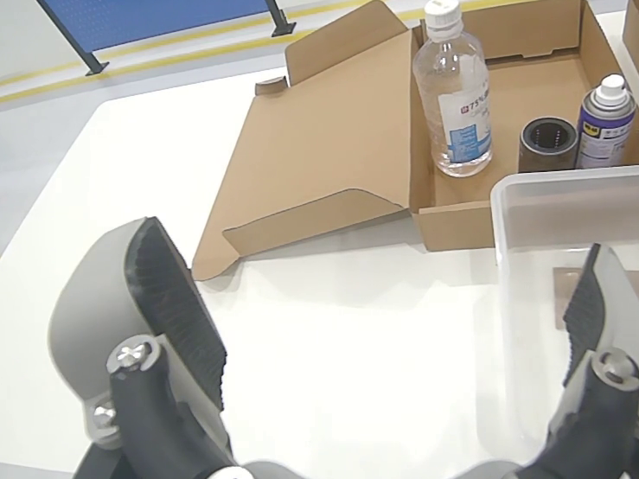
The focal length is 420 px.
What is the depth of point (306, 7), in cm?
254.6
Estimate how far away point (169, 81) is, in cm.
257.7
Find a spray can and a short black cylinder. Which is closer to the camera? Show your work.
Spray can: at (608, 109), depth ~ 34.2 cm
Short black cylinder: at (550, 140), depth ~ 39.0 cm
Depths: 34.2 < 39.0
Closer: spray can
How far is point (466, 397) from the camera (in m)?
0.331
